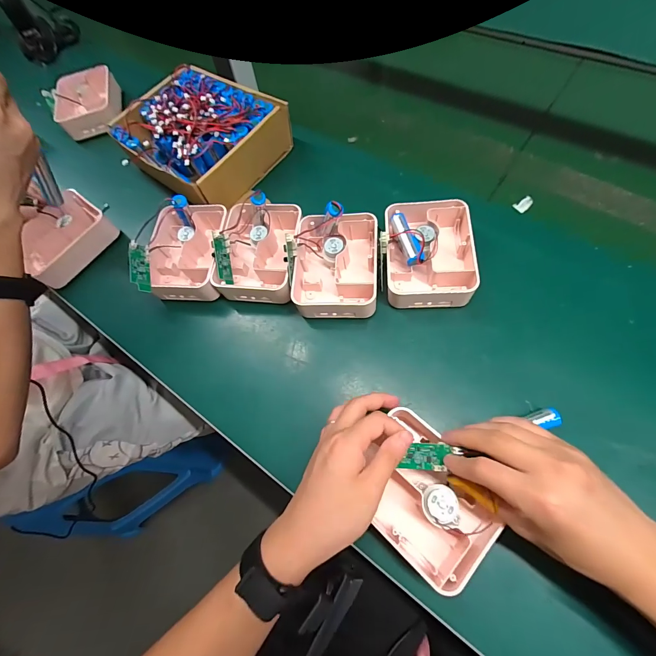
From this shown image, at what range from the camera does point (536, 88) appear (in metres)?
0.553

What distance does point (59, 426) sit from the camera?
0.524 m

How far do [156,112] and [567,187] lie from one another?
1.927 ft

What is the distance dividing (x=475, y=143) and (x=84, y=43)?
0.909 meters

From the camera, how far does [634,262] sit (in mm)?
392

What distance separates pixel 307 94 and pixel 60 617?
1317mm

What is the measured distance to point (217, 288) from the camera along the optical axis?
1.385 ft

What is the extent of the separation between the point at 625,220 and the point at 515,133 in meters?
0.207

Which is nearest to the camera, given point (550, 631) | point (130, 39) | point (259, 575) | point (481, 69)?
point (259, 575)

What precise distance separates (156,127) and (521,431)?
57.2 centimetres

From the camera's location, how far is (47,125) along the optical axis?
1.999ft

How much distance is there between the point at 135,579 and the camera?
0.939 meters

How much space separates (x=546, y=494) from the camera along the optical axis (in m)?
0.221

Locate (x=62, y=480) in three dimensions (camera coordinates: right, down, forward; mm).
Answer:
(-430, 248, 542)

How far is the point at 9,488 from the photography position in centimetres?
49.4

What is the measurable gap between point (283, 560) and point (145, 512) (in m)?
0.894

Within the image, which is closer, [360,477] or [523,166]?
[360,477]

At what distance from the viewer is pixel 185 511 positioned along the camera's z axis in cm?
102.4

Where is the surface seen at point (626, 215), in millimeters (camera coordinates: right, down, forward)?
(389, -146, 435)

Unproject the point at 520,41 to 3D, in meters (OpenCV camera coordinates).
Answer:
(0.365, -0.544, 0.635)

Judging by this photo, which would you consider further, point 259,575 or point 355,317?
point 355,317

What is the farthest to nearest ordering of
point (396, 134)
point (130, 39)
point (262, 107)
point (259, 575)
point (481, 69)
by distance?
1. point (130, 39)
2. point (481, 69)
3. point (396, 134)
4. point (262, 107)
5. point (259, 575)
